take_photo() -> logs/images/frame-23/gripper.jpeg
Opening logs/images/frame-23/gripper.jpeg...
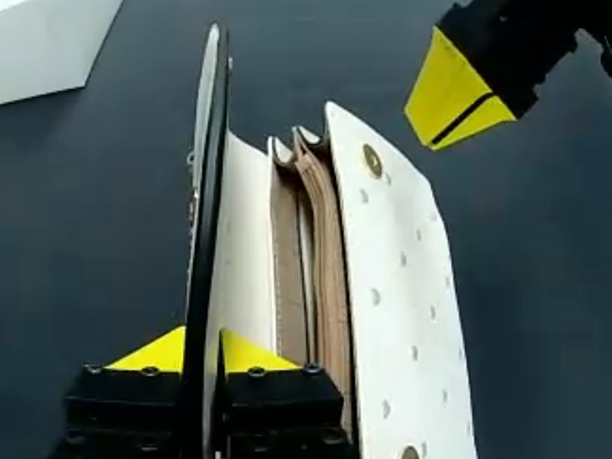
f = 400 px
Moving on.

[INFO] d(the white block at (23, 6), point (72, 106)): 0.14 m
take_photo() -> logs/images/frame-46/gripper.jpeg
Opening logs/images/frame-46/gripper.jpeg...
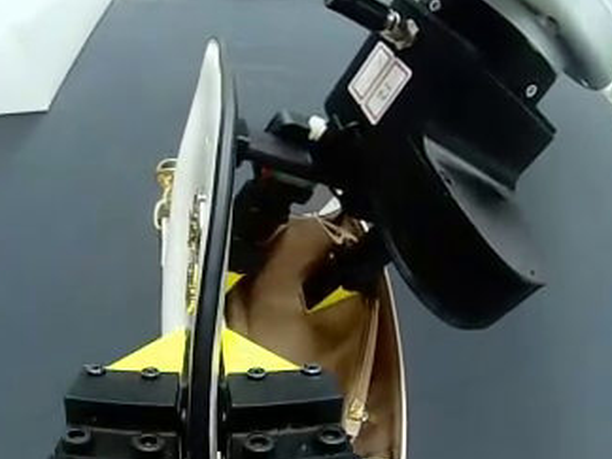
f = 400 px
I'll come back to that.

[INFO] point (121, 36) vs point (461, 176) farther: Point (121, 36)
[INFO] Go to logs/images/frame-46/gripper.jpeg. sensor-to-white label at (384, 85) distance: 0.14 m
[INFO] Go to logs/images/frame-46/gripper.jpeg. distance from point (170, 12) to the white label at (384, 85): 0.62 m
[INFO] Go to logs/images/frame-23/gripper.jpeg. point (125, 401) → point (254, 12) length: 0.53 m
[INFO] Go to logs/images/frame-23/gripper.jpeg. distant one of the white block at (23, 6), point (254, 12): Point (254, 12)
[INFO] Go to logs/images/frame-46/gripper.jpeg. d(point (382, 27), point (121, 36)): 0.58 m
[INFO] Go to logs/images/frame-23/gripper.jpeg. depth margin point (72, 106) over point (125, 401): 0.34 m
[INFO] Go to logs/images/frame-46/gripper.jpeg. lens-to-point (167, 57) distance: 0.52 m
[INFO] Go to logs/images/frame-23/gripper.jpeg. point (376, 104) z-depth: 0.40 m
